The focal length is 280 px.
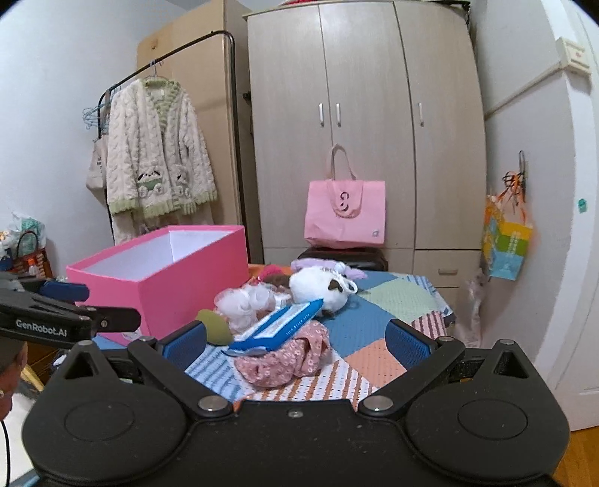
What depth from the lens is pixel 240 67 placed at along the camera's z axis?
4.087 ft

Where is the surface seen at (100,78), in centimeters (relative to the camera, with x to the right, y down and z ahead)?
(-120.2, -113.3, 114.0)

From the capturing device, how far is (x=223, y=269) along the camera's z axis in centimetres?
47.3

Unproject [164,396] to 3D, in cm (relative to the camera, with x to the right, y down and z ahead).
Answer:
(-3.0, 3.2, 5.5)

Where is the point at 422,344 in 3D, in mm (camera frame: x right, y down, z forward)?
(48, 31, 94)

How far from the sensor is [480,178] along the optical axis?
980 mm

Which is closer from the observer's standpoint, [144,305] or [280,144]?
[144,305]

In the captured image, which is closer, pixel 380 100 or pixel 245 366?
pixel 245 366

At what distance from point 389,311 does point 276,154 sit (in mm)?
960

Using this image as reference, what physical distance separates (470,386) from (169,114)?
1369 millimetres

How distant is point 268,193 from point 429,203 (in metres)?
0.71

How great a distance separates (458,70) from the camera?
840 mm

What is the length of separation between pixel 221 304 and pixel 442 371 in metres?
0.34

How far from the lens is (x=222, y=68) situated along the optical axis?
1164 mm

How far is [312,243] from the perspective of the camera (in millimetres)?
1119

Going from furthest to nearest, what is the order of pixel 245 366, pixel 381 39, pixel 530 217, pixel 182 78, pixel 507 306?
pixel 182 78 > pixel 381 39 > pixel 507 306 > pixel 530 217 > pixel 245 366

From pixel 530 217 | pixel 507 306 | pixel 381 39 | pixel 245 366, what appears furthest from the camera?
pixel 381 39

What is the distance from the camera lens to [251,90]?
42.89 inches

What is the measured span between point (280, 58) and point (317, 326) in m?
1.20

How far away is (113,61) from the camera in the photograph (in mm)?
1177

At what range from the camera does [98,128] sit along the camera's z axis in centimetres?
122.2

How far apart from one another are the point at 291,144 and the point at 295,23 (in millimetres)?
611
